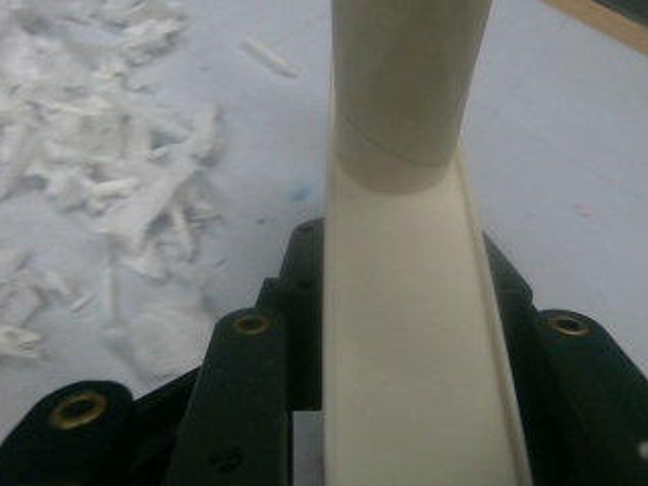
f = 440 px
Q1. From where this photo was taken, how far away is the point at x=489, y=112?
A1. ~0.239 m

Q2. Along the viewing direction, how far away is the point at x=120, y=25?
A2. ~0.231 m

Q3. How far into the scene is the point at x=23, y=84, counting from the camera?
A3. ~0.198 m

Q4. i need the depth for the point at x=515, y=450
A4. ~0.060 m

